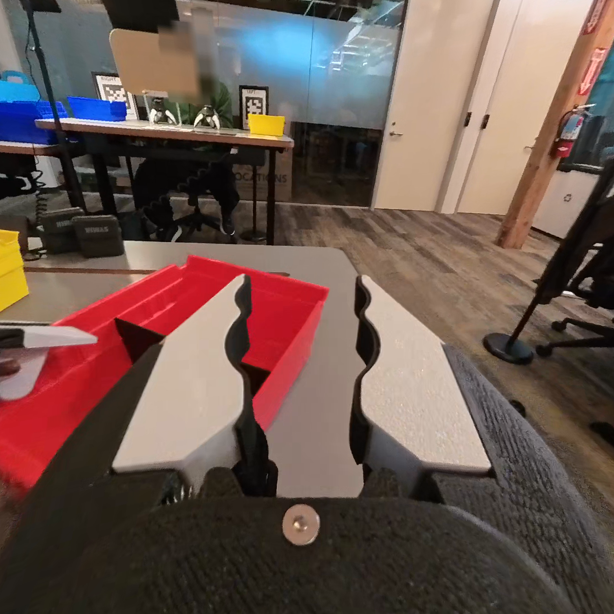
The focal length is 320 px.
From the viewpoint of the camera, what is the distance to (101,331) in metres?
0.32

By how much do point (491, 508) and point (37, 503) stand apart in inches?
3.18

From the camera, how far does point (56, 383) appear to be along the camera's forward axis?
0.27 meters

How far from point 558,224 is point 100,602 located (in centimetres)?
483.6

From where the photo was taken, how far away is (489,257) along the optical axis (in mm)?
3005

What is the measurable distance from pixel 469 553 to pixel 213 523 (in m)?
0.04

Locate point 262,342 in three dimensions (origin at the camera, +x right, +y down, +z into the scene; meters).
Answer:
(-0.064, 0.051, 0.453)

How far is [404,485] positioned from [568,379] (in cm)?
200.5

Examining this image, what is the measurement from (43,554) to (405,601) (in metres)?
0.06

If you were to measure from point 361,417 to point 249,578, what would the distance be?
0.04m

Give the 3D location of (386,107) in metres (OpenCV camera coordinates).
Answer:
(0.913, -2.310, 3.658)

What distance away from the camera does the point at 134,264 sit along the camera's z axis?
2.103ft

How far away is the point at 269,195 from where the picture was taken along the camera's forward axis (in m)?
2.10

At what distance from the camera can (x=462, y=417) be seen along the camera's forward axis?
0.236 feet

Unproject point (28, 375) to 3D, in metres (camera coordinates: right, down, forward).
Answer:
(-0.226, 0.055, 0.255)

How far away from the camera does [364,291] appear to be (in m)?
0.12

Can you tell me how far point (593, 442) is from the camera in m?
1.26

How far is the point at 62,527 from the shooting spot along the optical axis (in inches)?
2.09
